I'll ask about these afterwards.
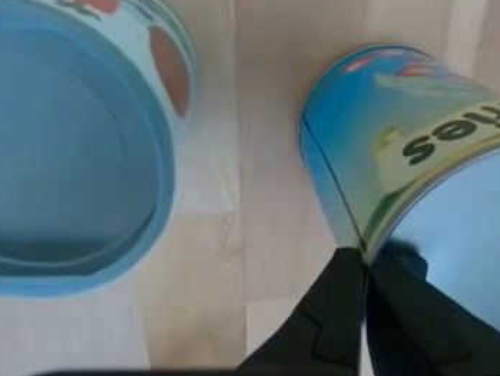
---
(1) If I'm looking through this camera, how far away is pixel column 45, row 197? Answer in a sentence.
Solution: In camera coordinates, pixel column 45, row 197 has a depth of 10.5 centimetres.
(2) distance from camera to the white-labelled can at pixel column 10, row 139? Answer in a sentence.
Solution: From the viewpoint of this photo, the white-labelled can at pixel column 10, row 139 is 10.0 centimetres away.
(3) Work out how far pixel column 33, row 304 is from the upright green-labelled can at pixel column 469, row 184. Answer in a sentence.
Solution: The direct distance between pixel column 33, row 304 and the upright green-labelled can at pixel column 469, row 184 works out to 18.8 centimetres.
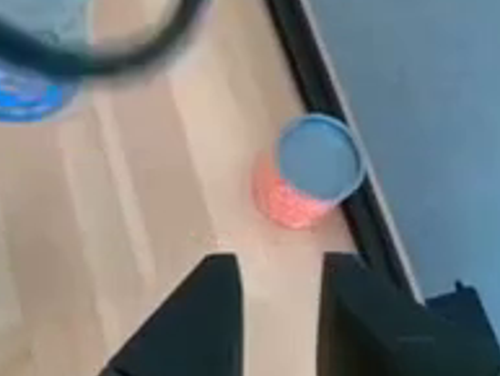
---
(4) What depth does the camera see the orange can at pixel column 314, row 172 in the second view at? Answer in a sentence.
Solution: Seen from the camera, the orange can at pixel column 314, row 172 in the second view lies at a depth of 57.1 centimetres.
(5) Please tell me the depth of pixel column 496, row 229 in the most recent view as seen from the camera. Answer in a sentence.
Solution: Pixel column 496, row 229 in the most recent view lies at roughly 170.8 centimetres from the camera.
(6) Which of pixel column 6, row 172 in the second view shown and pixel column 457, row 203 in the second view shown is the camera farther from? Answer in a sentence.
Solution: Comparing pixel column 6, row 172 in the second view shown with pixel column 457, row 203 in the second view shown, the object at greater depth is pixel column 457, row 203 in the second view shown.
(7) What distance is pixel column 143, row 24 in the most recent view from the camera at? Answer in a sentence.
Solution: In camera coordinates, pixel column 143, row 24 in the most recent view has a depth of 64.4 centimetres.
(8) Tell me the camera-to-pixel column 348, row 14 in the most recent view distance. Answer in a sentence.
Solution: Seen from the camera, pixel column 348, row 14 in the most recent view lies at a depth of 182.2 centimetres.
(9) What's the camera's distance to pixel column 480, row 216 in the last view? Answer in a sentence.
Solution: Seen from the camera, pixel column 480, row 216 in the last view lies at a depth of 170.9 centimetres.
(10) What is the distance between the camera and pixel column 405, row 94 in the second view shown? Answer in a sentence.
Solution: Along the camera's viewing axis, pixel column 405, row 94 in the second view shown is 177.7 centimetres out.
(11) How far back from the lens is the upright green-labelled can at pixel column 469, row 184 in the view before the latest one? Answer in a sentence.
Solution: Seen from the camera, the upright green-labelled can at pixel column 469, row 184 in the view before the latest one lies at a depth of 10.1 centimetres.
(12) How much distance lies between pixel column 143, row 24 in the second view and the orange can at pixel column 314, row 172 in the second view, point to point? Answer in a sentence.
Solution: The real-world distance between pixel column 143, row 24 in the second view and the orange can at pixel column 314, row 172 in the second view is approximately 18.6 centimetres.
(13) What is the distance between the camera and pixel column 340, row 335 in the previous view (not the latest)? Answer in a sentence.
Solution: Along the camera's viewing axis, pixel column 340, row 335 in the previous view (not the latest) is 6.4 centimetres out.
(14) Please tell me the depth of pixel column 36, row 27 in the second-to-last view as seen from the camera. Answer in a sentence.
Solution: Along the camera's viewing axis, pixel column 36, row 27 in the second-to-last view is 8.9 centimetres out.
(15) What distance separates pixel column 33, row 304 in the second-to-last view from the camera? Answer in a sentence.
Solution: The depth of pixel column 33, row 304 in the second-to-last view is 21.3 centimetres.
